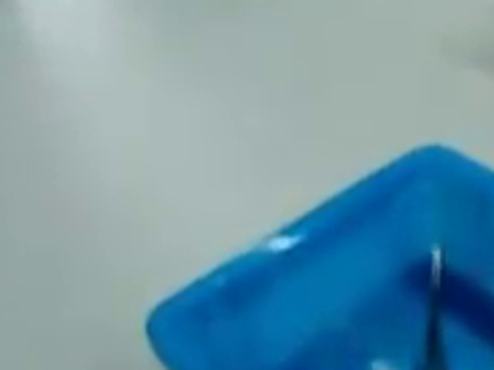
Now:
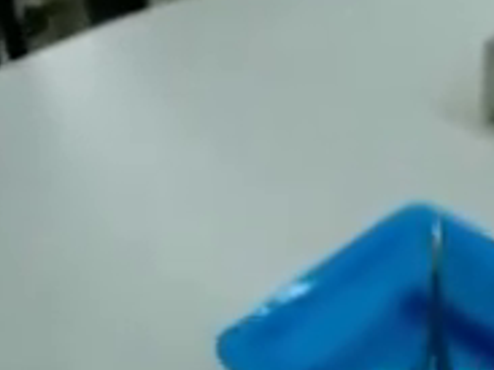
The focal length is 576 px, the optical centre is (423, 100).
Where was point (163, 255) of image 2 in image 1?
[123, 200]
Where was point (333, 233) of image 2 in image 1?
[327, 182]
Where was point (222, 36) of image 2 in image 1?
out of view
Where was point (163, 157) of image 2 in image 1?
[137, 92]
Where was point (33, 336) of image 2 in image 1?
out of view
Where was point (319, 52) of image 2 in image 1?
out of view
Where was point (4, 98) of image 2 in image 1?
out of view
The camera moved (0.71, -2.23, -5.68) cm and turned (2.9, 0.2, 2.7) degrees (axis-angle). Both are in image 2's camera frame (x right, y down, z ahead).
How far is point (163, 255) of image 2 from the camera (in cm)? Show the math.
Same point in image 1: (123, 200)
Lens distortion: too large to triangulate
Depth ≈ 31.1 cm
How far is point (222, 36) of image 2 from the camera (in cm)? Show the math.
Same point in image 1: out of view, so can't triangulate
Depth ≈ 61.2 cm
